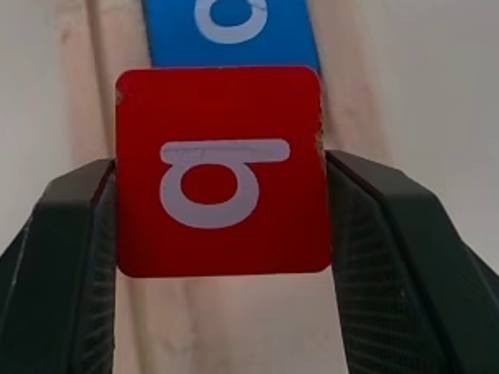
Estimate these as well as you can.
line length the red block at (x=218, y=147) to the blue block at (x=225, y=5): 1.8 in.
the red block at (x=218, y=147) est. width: 1.2 in.
